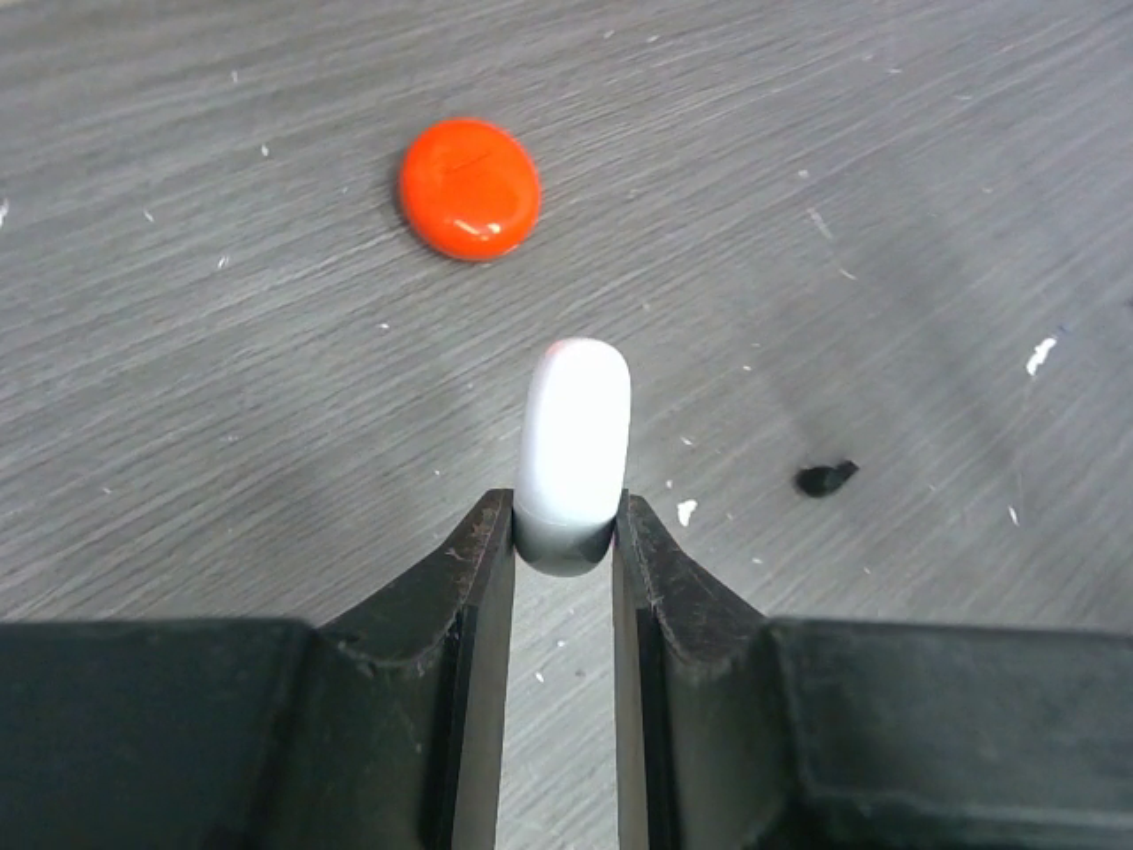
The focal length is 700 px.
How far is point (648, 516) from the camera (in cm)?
12.8
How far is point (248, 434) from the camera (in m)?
0.215
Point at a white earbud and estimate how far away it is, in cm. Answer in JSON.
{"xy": [576, 420], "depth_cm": 13.2}
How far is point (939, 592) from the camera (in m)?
0.310
